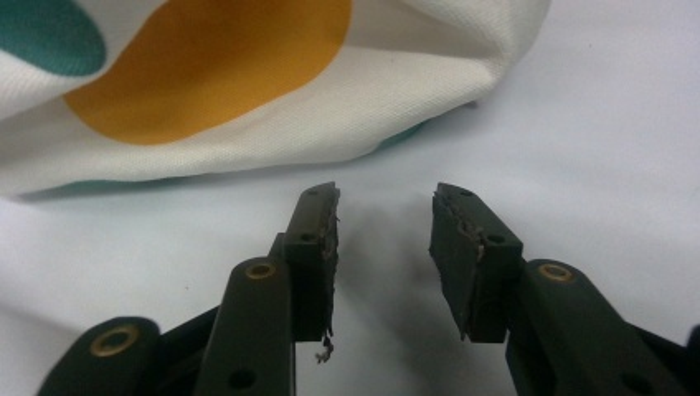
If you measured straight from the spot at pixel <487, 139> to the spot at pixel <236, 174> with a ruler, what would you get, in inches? I'd say 3.9 in.
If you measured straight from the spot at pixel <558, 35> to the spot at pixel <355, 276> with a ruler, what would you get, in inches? I'd say 5.9 in.
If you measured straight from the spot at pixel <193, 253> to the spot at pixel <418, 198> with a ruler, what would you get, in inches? I'd say 3.2 in.
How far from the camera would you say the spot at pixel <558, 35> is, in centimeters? The spot at pixel <558, 35> sits about 16.8 cm away.
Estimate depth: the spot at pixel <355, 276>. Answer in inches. Depth: 4.6 in.
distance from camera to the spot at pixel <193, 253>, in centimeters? About 12.6 cm from the camera.
